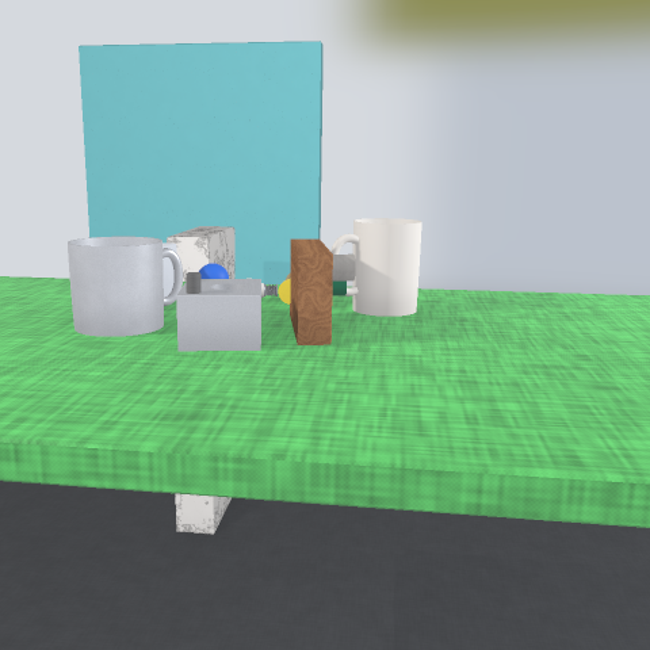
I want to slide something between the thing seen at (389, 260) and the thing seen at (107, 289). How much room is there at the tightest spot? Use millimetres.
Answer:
approximately 166 mm
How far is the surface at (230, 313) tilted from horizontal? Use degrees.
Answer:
approximately 90 deg
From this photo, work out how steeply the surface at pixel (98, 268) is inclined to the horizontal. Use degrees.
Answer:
approximately 90 deg
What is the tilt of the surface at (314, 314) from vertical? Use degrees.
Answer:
approximately 0 deg
